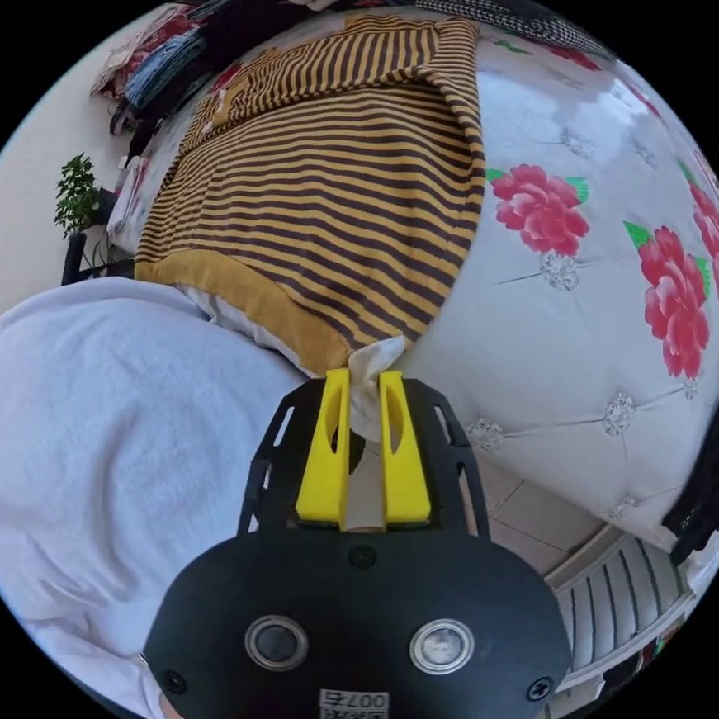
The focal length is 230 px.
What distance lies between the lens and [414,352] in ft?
0.630

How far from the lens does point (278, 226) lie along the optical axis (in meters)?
0.218

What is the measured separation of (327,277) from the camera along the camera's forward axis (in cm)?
19.8

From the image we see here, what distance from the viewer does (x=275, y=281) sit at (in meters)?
0.222

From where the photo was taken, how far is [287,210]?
212 mm

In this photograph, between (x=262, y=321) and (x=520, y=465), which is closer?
(x=520, y=465)

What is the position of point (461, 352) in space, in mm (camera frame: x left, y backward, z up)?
(-81, -175, 6)

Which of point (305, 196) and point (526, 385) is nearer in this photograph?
point (526, 385)

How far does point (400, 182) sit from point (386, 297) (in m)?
0.104

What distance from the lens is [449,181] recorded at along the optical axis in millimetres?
156

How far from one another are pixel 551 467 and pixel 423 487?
18.8 cm

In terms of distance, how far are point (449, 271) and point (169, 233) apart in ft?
1.715

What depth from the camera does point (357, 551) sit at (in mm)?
43

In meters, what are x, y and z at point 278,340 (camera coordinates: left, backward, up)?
(0.089, -0.244, 0.022)

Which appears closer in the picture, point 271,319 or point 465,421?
point 465,421

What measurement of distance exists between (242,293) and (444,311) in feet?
0.733

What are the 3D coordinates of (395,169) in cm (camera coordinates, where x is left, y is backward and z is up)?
(-3.3, -16.5, 16.8)

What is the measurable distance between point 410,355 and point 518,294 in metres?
0.102

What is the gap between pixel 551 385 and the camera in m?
0.144

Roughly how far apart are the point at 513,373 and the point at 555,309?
0.203 ft

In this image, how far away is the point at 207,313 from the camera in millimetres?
310
